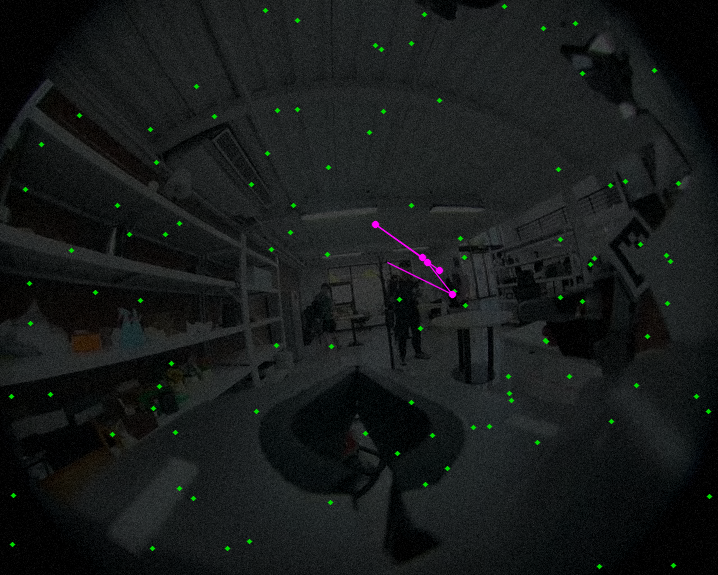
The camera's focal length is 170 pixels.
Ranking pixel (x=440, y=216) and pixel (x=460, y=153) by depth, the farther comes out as pixel (x=440, y=216).
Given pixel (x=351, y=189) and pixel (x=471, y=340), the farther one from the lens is pixel (x=471, y=340).
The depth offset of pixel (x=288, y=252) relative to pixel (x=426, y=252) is -1.2 m.
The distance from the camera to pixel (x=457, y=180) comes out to 2.2 m.
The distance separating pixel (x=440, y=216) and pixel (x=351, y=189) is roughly 2.4 m.
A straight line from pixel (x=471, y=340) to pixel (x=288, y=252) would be 4.4 m long.
